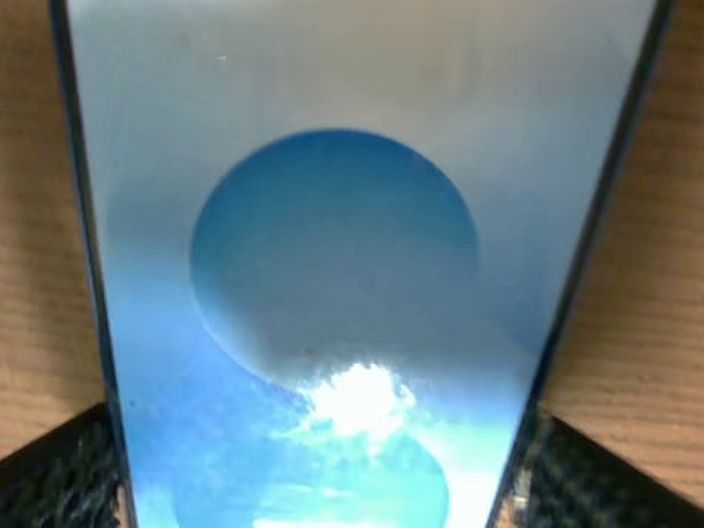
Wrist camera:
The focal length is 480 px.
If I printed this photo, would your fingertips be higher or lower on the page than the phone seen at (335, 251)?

Lower.

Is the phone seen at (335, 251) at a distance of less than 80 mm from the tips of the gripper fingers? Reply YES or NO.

YES.

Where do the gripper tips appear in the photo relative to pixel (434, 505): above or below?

Above.

